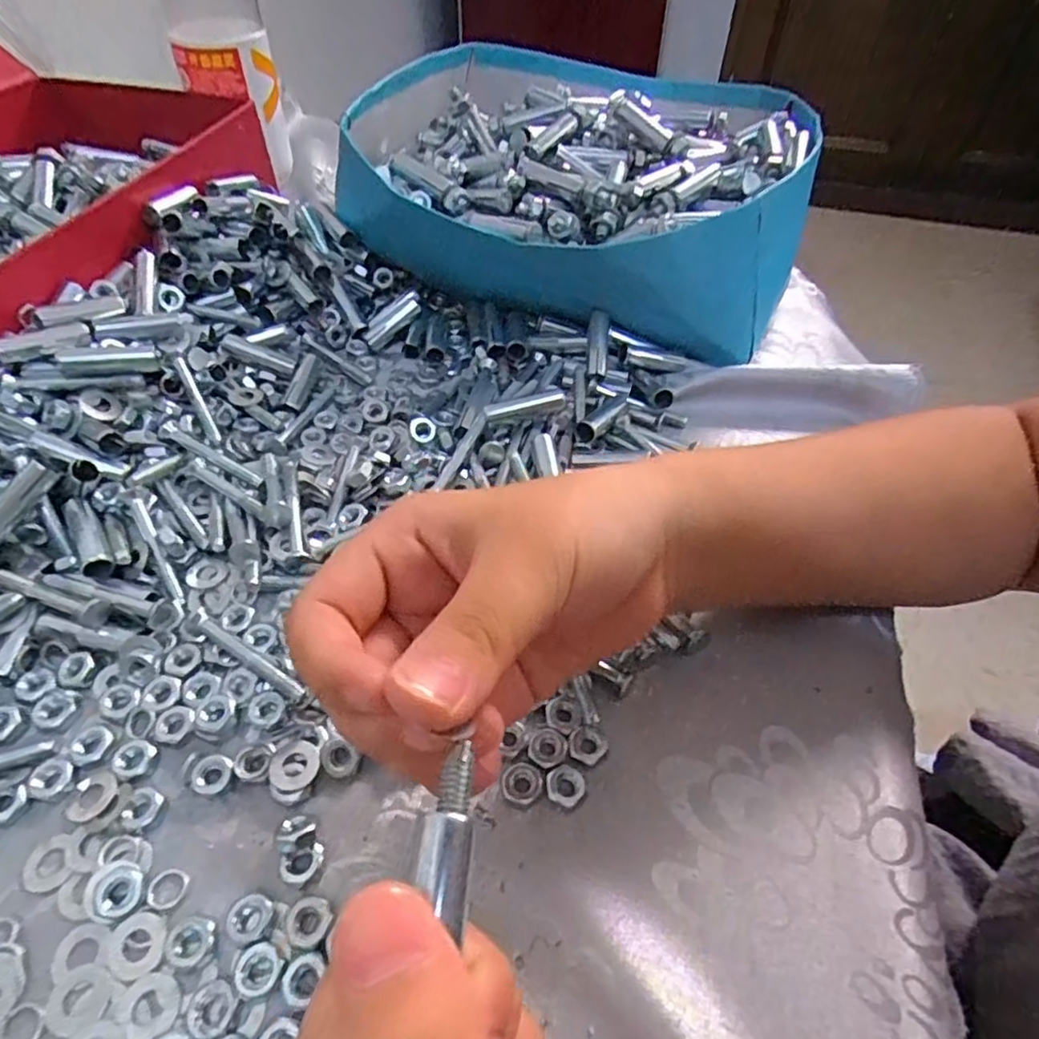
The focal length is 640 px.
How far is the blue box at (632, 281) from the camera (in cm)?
42.4
